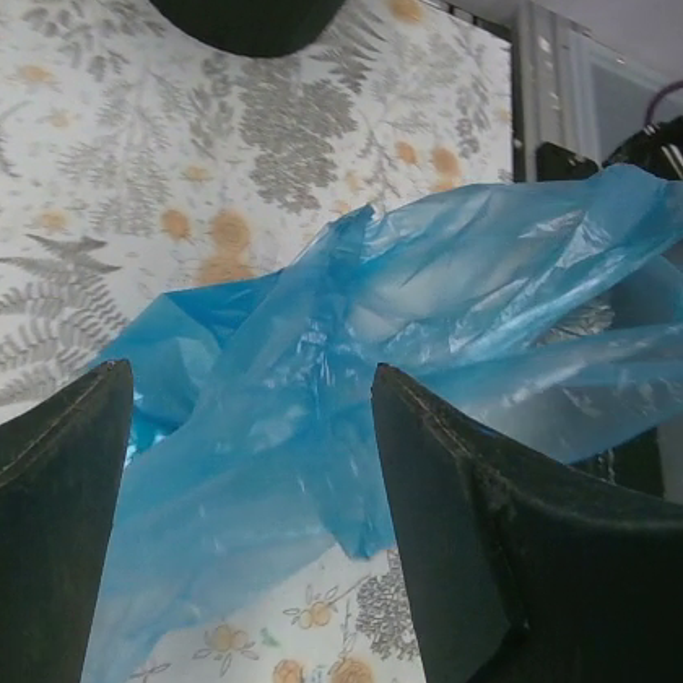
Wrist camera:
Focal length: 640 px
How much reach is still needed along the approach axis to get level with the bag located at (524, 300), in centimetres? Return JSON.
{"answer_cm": 4.2}
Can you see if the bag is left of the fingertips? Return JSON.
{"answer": false}
